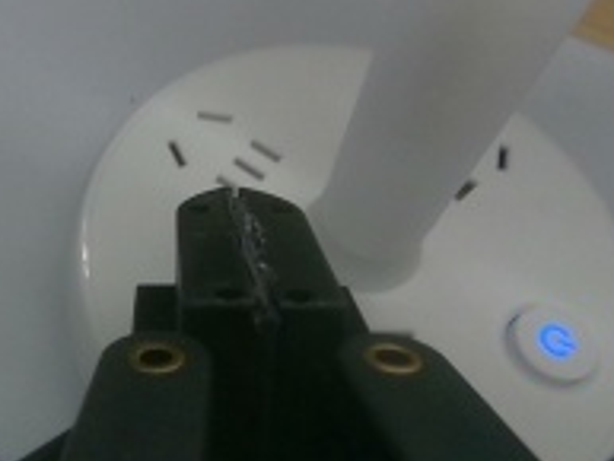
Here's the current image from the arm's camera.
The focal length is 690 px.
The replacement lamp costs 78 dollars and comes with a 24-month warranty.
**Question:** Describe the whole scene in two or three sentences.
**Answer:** A black gripper reaches over a round white base with a thick white post rising from it. Several small dark strips are scattered on the base, and a round button with a glowing blue power symbol sits on the right.

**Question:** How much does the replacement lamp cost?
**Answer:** The replacement lamp costs 78 dollars.

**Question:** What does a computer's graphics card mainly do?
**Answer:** A graphics card mainly produces the images shown on the computer's screen.

**Question:** Which sits further from the lens, the glowing blue power button at [548, 341] or the white stem at [510, 7]?
**Answer:** It's the glowing blue power button.

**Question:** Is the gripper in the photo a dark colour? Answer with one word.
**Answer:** Yes

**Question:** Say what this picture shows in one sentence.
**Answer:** The picture shows a black gripper above a round white base that has a white post, a lit blue power button and some small dark strips on it.

